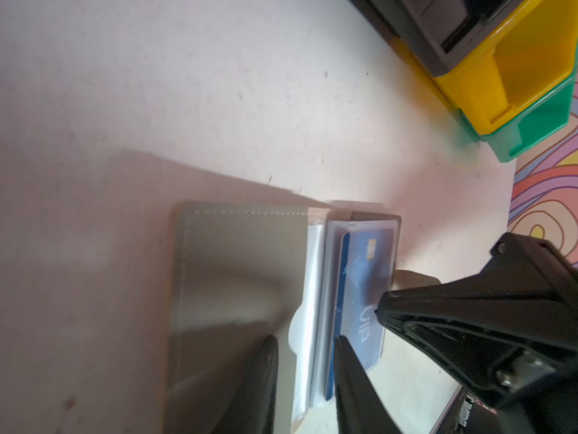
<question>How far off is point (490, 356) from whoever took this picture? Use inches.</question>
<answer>4.8</answer>
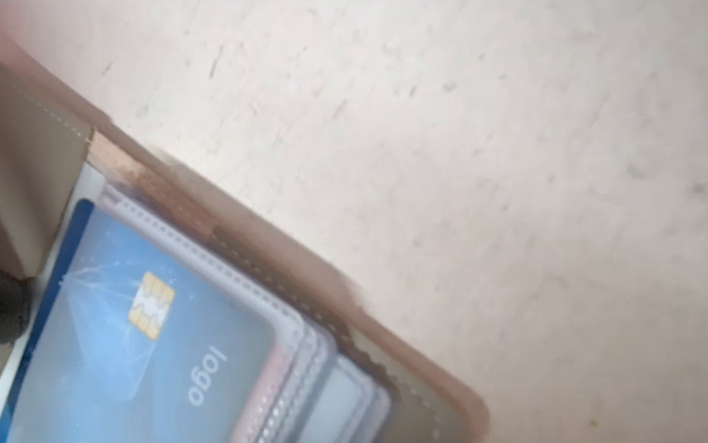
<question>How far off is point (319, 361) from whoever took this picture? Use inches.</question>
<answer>3.4</answer>
